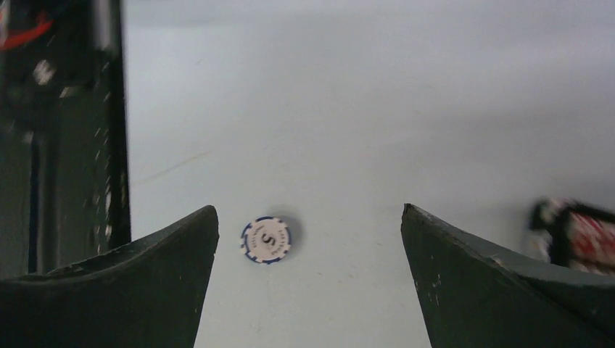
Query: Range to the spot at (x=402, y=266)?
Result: Depth: 29.1 cm.
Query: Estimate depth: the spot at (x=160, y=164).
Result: The camera is 28.3 cm from the spot at (x=160, y=164).
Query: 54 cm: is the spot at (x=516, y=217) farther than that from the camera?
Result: No
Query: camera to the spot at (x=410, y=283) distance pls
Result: That's 28.8 cm.
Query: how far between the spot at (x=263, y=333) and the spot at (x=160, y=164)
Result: I get 17.5 cm.
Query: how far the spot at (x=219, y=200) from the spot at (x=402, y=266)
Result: My estimate is 18.0 cm.
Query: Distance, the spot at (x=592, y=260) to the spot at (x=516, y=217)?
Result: Just about 6.6 cm.
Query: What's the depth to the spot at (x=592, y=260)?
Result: 27.5 cm.
